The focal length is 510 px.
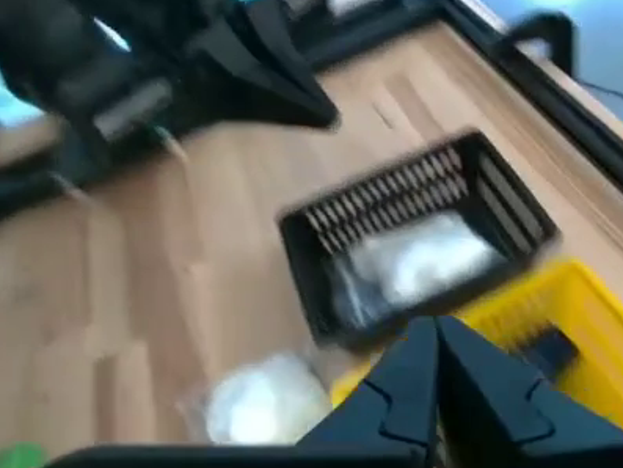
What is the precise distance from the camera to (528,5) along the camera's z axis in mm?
1915

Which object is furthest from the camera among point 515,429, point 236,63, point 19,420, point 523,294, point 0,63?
point 0,63

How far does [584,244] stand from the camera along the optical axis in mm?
320

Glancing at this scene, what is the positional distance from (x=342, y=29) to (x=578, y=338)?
42.6cm

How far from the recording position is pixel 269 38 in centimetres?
28.8

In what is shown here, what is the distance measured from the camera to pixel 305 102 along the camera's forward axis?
0.280 metres

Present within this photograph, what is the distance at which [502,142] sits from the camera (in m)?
0.401

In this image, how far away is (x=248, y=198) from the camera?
46.4 cm

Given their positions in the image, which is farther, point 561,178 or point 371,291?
point 561,178

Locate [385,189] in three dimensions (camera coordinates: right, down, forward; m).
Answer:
(0.053, -0.032, 0.358)

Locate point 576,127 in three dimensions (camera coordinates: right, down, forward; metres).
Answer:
(0.204, -0.082, 0.366)

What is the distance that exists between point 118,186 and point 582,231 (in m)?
0.433

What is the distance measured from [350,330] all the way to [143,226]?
27.3cm

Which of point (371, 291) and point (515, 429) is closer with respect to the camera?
point (515, 429)

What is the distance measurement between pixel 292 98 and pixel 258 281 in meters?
0.167

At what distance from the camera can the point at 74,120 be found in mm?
255

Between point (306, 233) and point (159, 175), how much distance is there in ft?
0.737

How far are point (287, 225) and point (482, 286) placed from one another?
13.9 centimetres

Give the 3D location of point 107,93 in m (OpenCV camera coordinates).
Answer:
(-0.095, -0.067, 0.261)

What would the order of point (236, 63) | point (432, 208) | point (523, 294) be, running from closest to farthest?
point (523, 294)
point (236, 63)
point (432, 208)

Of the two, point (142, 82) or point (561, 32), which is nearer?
point (142, 82)

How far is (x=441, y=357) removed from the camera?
83 millimetres

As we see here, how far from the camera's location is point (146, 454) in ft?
0.119
